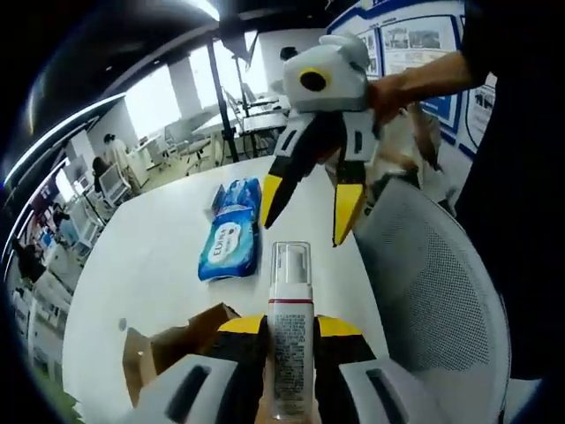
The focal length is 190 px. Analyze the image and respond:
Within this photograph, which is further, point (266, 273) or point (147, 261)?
point (147, 261)

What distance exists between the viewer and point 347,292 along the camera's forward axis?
0.304 metres

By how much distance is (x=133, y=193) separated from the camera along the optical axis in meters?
2.386

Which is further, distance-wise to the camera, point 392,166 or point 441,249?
point 392,166

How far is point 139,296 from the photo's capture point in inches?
13.50

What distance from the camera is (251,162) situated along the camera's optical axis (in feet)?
2.350

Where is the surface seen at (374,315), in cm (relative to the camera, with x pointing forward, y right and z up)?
(26.5, 14.1, -14.4)

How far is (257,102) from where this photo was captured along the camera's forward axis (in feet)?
4.615

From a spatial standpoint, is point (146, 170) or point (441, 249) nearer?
point (441, 249)

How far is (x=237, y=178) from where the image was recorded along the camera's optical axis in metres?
0.639

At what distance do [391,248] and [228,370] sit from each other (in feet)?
1.080

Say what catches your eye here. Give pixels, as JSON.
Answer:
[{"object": "clear pump bottle", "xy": [290, 327]}]

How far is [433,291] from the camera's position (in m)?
0.214

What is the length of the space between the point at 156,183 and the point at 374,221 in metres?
3.532

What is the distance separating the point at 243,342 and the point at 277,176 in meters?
0.136

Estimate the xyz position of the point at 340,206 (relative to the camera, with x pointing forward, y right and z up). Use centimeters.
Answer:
(13.6, 3.7, 1.8)

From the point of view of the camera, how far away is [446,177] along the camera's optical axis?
2.561ft

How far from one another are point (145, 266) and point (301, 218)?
0.469 meters
